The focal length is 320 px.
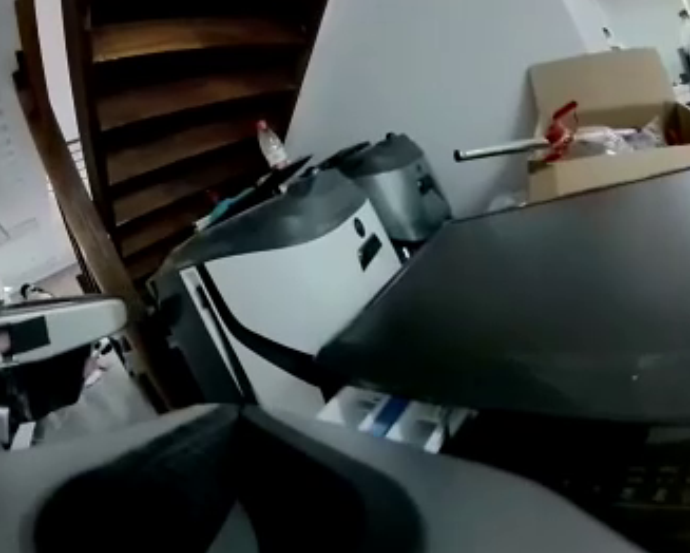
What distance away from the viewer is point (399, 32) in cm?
137.4

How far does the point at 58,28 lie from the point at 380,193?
1.628 m

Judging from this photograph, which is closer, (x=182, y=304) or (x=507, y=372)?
(x=507, y=372)

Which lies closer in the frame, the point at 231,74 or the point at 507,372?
the point at 507,372

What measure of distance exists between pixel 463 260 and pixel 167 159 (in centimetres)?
141.7

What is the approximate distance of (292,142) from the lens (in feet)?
6.647

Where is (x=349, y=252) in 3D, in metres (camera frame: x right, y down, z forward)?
(0.011, -0.056, 0.761)

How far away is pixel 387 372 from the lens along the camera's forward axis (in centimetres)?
38.0

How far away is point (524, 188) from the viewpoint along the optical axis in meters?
1.540

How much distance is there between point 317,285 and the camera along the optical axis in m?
0.702

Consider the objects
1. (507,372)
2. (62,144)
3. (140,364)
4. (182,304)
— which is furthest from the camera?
(140,364)

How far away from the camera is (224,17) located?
3.643ft

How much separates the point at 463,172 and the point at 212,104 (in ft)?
4.327

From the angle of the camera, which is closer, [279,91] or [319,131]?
[279,91]

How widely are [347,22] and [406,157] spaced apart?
0.857 meters

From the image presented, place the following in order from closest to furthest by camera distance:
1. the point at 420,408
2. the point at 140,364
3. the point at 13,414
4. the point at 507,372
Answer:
the point at 13,414 → the point at 507,372 → the point at 420,408 → the point at 140,364

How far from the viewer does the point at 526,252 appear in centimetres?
51.0

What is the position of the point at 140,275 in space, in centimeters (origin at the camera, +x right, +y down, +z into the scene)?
(-135.5, 1.4, 182.9)

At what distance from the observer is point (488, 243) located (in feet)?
1.966

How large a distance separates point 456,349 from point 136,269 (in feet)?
6.785

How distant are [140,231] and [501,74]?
209.8 centimetres

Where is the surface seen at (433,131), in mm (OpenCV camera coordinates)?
(486, -724, 1601)

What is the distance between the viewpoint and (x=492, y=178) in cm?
159.5
